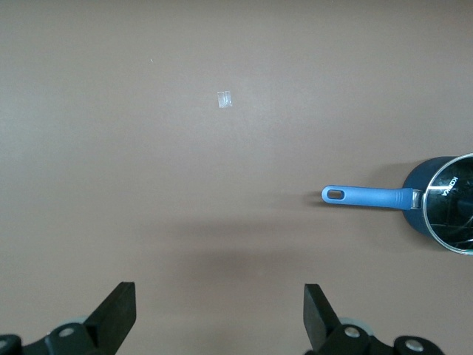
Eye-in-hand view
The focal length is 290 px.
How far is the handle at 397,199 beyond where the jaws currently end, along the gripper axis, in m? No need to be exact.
Roughly 0.31 m.

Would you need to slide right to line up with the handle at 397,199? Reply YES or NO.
YES.

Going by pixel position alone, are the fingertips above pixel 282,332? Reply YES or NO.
YES.

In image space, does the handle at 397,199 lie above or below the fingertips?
Above.

